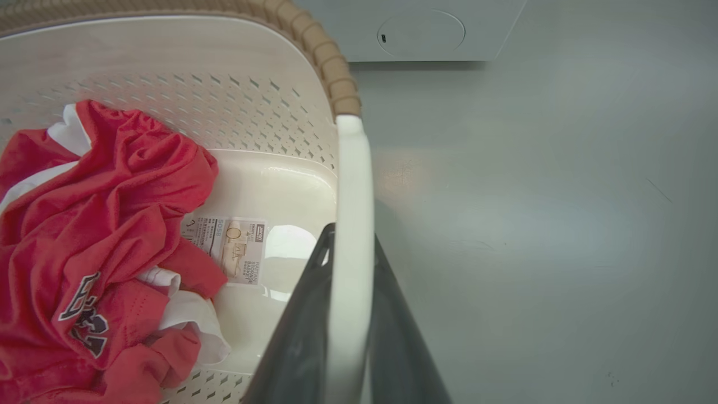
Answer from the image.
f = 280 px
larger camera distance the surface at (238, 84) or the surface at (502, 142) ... The surface at (502, 142)
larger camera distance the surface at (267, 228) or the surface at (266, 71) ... The surface at (267, 228)
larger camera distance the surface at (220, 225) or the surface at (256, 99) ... The surface at (220, 225)
